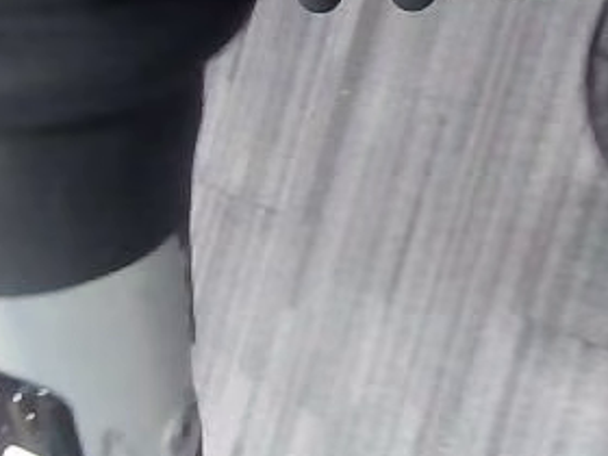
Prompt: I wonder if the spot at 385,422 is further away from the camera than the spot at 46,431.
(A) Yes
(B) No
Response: (A)

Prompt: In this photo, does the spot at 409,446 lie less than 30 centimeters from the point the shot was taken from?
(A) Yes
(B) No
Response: (B)

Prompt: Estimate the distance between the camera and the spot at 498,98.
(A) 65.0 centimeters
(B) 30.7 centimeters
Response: (A)

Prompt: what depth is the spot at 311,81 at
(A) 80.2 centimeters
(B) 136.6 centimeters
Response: (A)

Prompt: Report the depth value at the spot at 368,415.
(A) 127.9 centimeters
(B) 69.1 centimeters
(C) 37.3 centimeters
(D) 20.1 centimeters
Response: (B)

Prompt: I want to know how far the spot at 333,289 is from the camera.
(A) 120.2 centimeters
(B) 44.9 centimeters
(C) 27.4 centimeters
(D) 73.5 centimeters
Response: (D)

